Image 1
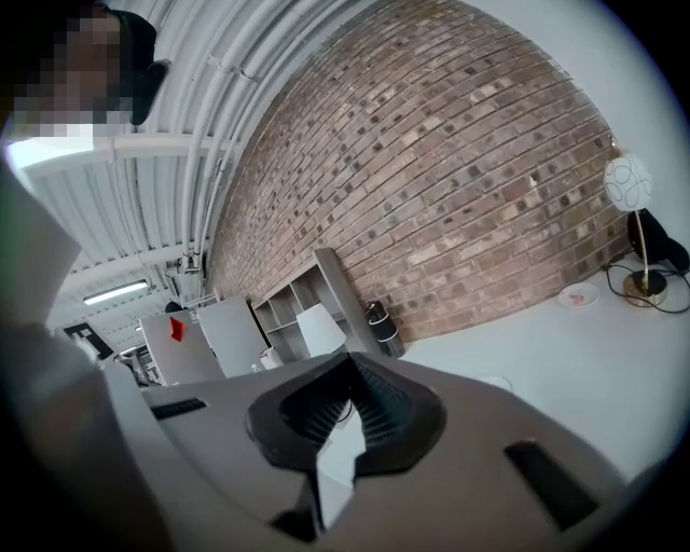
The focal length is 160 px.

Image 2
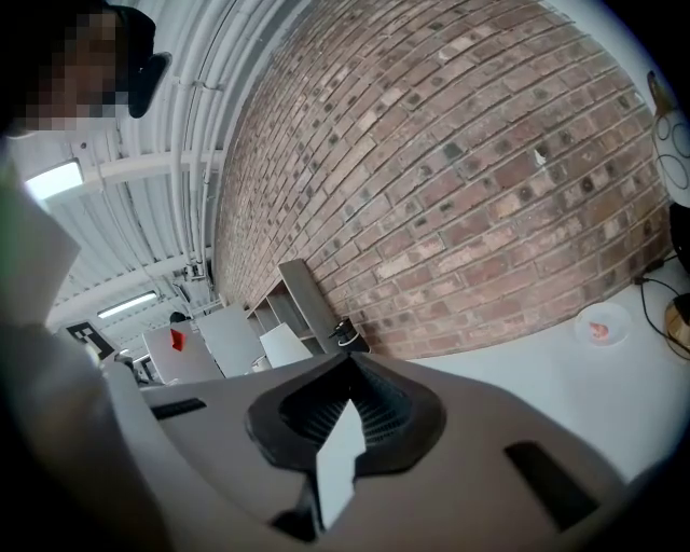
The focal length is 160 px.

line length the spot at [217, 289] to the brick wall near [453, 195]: 403 centimetres
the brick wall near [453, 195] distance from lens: 33 centimetres
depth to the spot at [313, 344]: 75 centimetres
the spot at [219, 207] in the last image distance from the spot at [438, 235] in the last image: 198 centimetres
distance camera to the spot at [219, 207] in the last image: 140 centimetres
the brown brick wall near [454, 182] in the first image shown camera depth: 47 centimetres
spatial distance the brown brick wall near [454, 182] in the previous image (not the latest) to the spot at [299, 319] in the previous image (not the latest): 75 centimetres
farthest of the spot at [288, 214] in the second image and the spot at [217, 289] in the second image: the spot at [217, 289] in the second image
